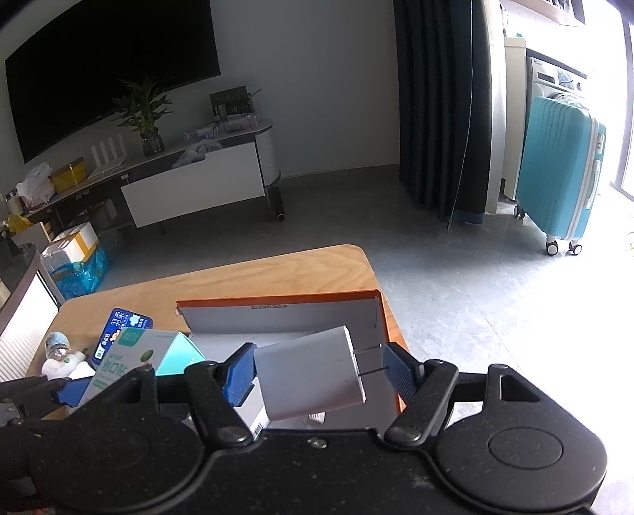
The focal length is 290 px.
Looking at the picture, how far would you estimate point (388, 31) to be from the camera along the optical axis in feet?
3.393

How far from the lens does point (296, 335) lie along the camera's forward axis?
1.014 feet

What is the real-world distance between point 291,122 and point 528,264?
4.117ft

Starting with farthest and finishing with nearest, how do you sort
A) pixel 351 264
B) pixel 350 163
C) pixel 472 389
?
pixel 350 163 > pixel 351 264 > pixel 472 389

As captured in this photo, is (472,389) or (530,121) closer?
(472,389)

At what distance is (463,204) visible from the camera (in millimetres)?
1057

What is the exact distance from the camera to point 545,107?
769 mm

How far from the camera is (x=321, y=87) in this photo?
1.227 m

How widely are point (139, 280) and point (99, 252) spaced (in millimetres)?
304

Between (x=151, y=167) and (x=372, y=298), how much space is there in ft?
3.867

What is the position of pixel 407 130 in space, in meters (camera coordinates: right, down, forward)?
(0.425, -0.720, 1.260)

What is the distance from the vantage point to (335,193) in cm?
147.9

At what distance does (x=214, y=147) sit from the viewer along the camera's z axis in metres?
1.012

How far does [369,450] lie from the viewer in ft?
0.173

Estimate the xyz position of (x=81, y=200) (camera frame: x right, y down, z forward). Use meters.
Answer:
(-1.215, -0.401, 1.108)

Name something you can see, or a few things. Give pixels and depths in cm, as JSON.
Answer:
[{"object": "white plug-in charger", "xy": [309, 376], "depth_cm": 11.8}, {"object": "bandage box", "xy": [135, 357], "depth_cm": 15.1}, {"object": "white carton", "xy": [254, 412], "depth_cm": 21.1}]

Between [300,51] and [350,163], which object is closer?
[300,51]

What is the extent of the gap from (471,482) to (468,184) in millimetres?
1176
